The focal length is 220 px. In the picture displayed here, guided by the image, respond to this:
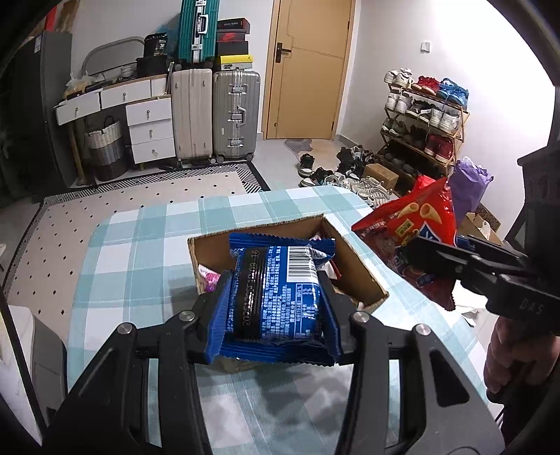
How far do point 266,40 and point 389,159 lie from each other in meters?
1.577

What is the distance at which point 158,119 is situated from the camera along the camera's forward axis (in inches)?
50.07

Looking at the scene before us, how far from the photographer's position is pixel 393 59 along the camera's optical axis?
4.583ft

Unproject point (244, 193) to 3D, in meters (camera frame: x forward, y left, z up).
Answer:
(1.359, 0.188, 0.171)

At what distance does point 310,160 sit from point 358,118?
1.079 meters

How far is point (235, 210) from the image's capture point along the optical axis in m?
0.488

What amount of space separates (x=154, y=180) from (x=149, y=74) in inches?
31.68

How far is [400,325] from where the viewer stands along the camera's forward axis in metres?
0.286

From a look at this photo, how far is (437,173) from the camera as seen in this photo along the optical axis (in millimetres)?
1258

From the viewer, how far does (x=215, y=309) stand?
8.2 centimetres

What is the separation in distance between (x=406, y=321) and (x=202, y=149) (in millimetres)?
1660

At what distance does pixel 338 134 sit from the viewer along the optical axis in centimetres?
251.0

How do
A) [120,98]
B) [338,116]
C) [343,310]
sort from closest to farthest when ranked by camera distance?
[343,310]
[120,98]
[338,116]

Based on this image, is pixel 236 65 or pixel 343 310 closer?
pixel 343 310

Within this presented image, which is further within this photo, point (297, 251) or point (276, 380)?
point (276, 380)

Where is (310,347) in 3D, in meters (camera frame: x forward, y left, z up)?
(0.092, -0.018, -0.063)

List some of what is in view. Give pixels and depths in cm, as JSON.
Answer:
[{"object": "blue cookie packet", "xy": [276, 298], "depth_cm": 9.9}, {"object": "open cardboard box", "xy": [354, 259], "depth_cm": 27.0}, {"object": "shoe rack", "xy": [424, 118], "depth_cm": 110.6}, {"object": "teal checked cloth", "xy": [139, 252], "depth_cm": 36.0}, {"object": "door", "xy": [308, 70], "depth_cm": 186.0}, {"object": "red bag", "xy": [420, 224], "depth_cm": 14.5}]

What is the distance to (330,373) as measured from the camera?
231 millimetres
